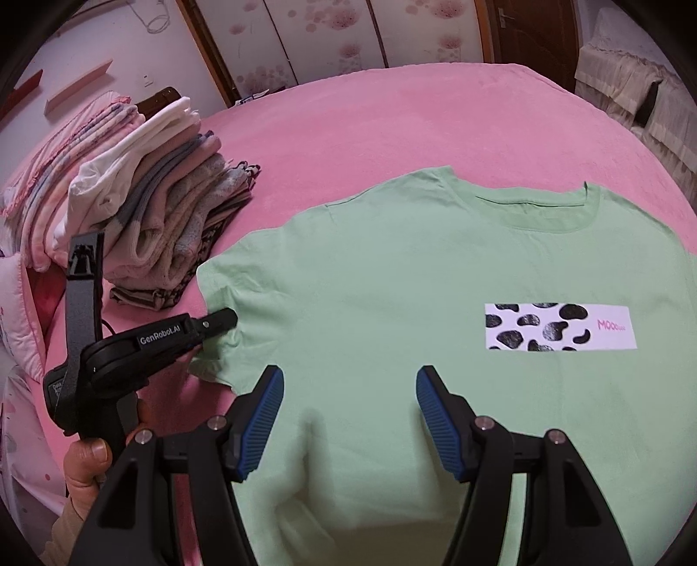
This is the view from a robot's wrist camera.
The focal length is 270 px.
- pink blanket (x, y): 392,109
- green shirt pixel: 392,279
